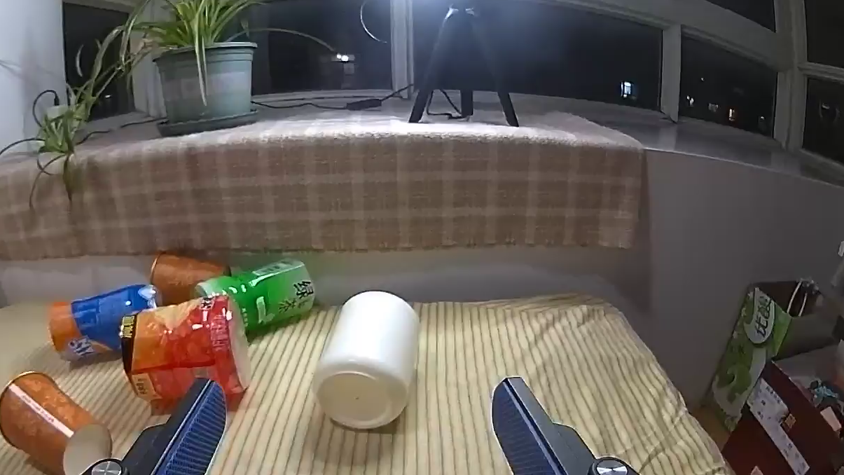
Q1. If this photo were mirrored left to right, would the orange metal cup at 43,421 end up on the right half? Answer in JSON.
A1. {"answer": "yes"}

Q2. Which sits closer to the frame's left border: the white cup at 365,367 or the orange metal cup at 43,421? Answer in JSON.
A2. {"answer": "the orange metal cup"}

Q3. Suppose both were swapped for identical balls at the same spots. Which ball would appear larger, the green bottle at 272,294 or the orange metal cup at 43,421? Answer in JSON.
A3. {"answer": "the orange metal cup"}

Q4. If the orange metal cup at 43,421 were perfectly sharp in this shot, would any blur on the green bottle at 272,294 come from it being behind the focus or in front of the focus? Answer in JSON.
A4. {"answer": "behind the focus"}

